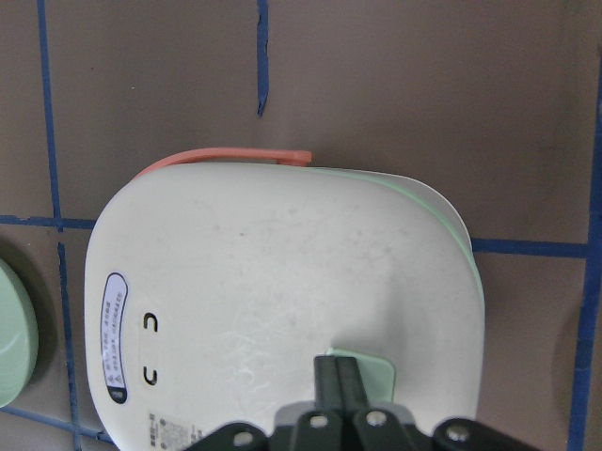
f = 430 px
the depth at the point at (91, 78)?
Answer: From where the picture was taken, the point at (91, 78) is about 16.5 in away.
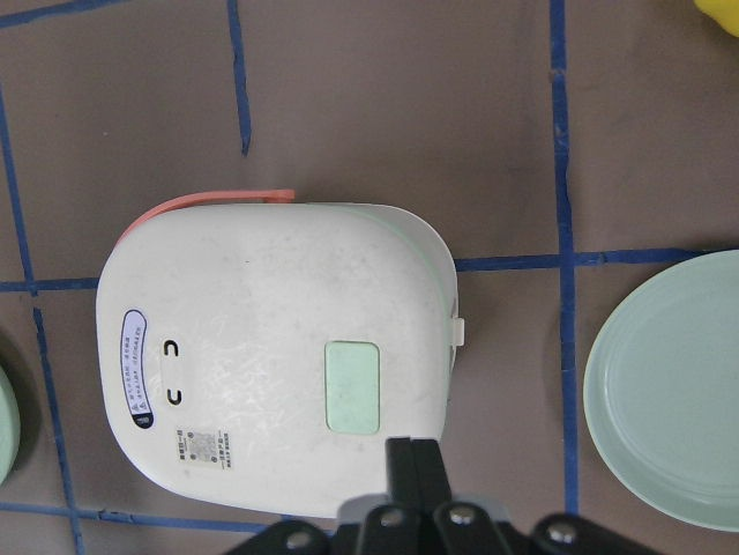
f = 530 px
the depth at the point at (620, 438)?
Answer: From where the picture was taken, the point at (620, 438) is about 15.5 in away.
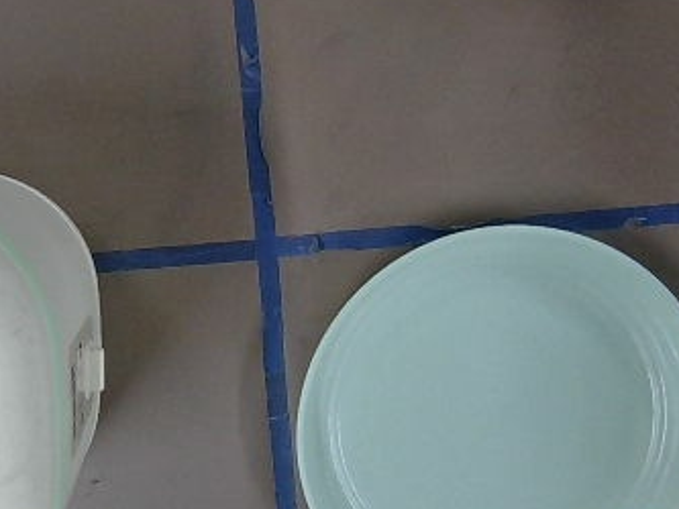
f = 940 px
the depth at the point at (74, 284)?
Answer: From where the picture was taken, the point at (74, 284) is about 14.7 in away.
